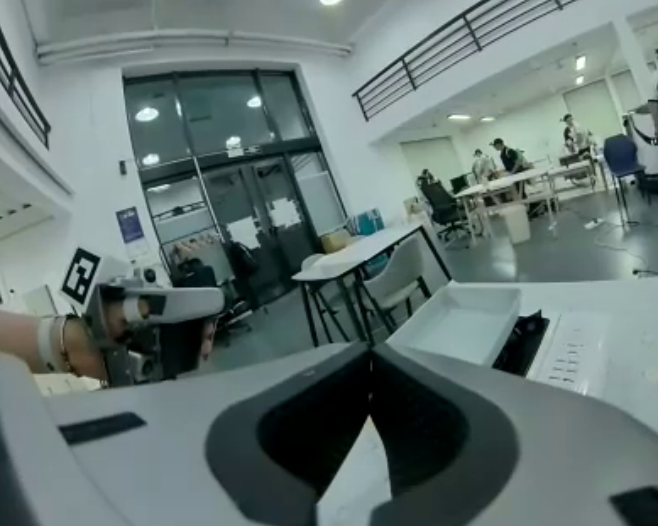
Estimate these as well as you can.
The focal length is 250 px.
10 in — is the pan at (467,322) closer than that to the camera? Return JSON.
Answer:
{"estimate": false}
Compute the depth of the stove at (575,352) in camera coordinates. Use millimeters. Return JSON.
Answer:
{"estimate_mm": 256}
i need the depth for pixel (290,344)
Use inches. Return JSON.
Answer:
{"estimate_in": 114}
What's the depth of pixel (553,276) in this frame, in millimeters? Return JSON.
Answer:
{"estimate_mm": 1587}
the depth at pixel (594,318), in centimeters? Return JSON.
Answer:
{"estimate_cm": 27}
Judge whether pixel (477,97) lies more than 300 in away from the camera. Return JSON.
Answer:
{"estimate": false}
